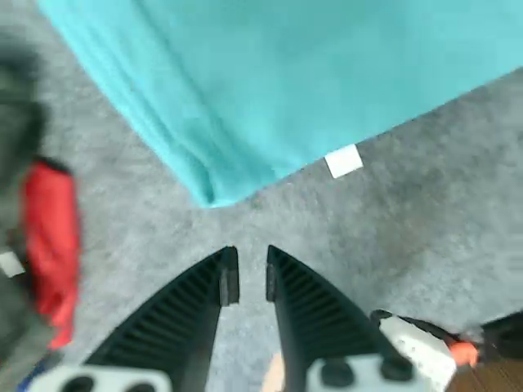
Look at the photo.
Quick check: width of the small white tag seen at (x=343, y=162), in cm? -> 1.5 centimeters
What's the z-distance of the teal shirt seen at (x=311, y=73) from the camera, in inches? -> 6.1 inches
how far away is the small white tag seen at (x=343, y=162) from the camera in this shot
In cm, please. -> 17.4 centimeters
